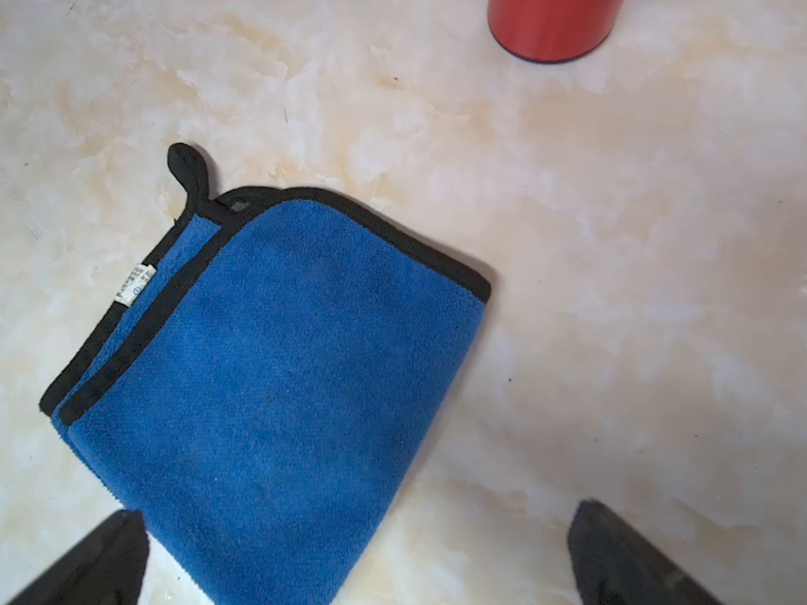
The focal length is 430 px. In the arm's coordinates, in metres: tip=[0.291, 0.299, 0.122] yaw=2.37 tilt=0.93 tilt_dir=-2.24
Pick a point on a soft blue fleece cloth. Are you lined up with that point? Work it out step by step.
Soft blue fleece cloth: at (256, 430)
Spot straight below the gripper: (389, 528)
Offset right in the picture ≈ -0.058 m
Offset up in the picture ≈ 0.037 m
Picture right, in the arm's axes = (cos(yaw), sin(yaw)) = (cos(2.37), sin(2.37)) = (-0.717, 0.697)
Picture up, in the arm's axes = (-sin(yaw), cos(yaw)) = (-0.697, -0.717)
Move = offset right · picture right + offset up · picture up = -0.058 · (-0.717, 0.697) + 0.037 · (-0.697, -0.717) = (0.016, -0.067) m
Goal = tip + move = (0.291, 0.299) + (0.016, -0.067) = (0.307, 0.232) m
Length of the move = √(0.016² + (-0.067)²) = 0.069 m
Lined up (within 0.02 m)? 0.069 ≥ 0.02, so no
